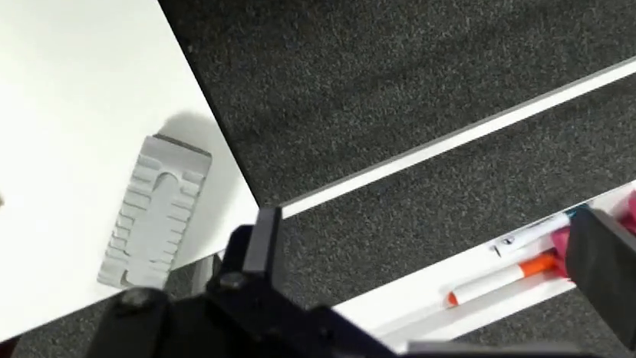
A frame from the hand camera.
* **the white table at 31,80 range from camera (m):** 0.43
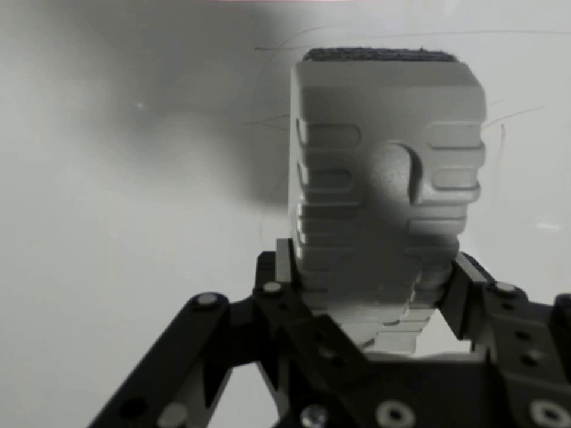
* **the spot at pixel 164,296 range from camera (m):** 0.37
